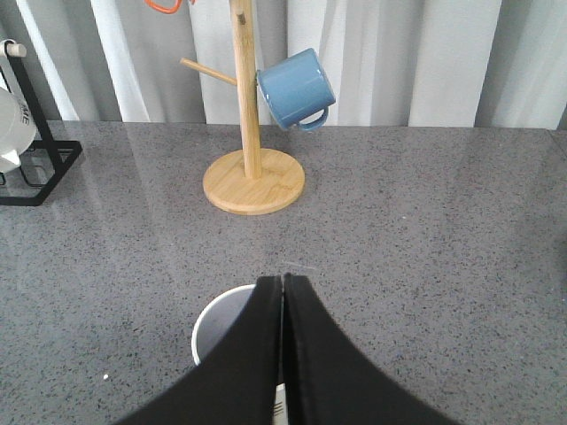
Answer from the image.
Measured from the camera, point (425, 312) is 0.414 meters away.
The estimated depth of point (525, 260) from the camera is 0.460 meters.
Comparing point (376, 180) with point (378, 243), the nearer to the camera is point (378, 243).
